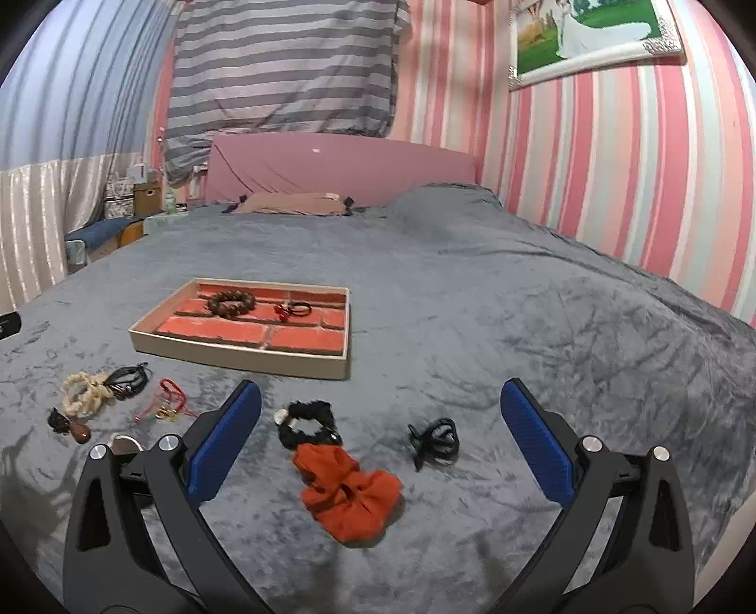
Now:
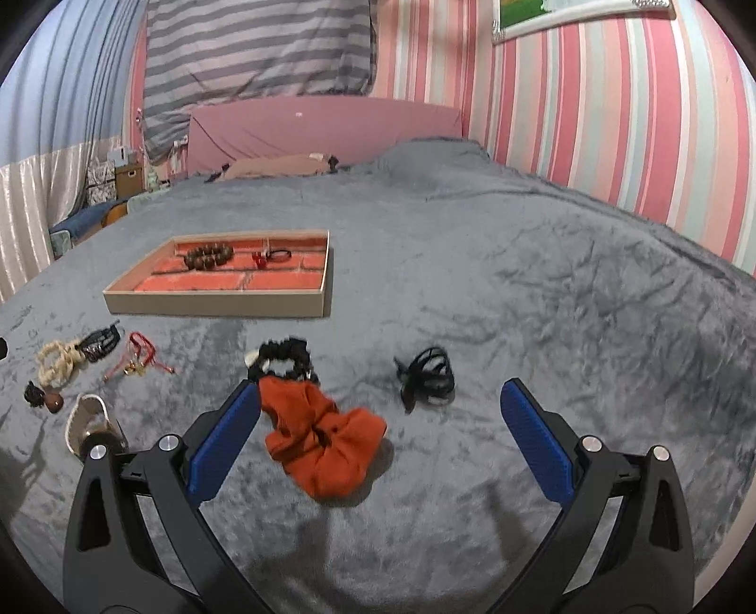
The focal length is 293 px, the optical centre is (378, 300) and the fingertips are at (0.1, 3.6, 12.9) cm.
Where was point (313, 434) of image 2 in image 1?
[341, 491]
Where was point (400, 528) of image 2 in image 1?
[409, 565]
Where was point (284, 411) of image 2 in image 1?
[322, 474]
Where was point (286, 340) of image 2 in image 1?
[312, 402]
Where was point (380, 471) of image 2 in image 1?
[393, 519]
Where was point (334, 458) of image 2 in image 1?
[359, 510]
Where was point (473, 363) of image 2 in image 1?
[476, 428]
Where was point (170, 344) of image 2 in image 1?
[200, 393]
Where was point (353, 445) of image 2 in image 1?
[375, 501]
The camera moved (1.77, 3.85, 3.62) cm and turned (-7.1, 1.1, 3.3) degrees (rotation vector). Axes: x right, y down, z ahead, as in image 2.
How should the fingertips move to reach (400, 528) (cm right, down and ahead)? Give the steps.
Same point in image 1: (409, 565)
Lens distortion: too large to triangulate
Depth ≈ 14.2 cm
Right of the camera ≈ 1.4 cm
Down from the camera ≈ 14.3 cm
Offset = (right, down, depth) − fingertips = (1.4, 14.3, 14.2) − (0.1, 3.6, 12.9) = (1.3, 10.7, 1.3) cm
Between the fingers? no
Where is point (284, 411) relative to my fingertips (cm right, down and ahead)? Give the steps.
Same point in image 1: (322, 474)
Lens distortion: significant, but it mostly cancels in the depth
Corrected for the turn = (322, 474) rotated by (7.1, -1.1, -3.3) degrees = (328, 431)
Parallax in x = 328 − 284 = 44 px
Pixels from centre = 328 − 378 = -50 px
Depth = (focal length × move right − pixels from centre × move ahead) / parallax = (293 × 1.77 − (-50) × 3.62) / 44 = (518.61 − (-181)) / 44 = 699.61 / 44 = 15.9 cm
Right of the camera ≈ -5.5 cm
Down from the camera ≈ 6.6 cm
Offset = (right, down, depth) − fingertips = (-5.5, 6.6, 15.9) − (0.1, 3.6, 12.9) = (-5.6, 3.0, 3.0) cm
Between the fingers? no
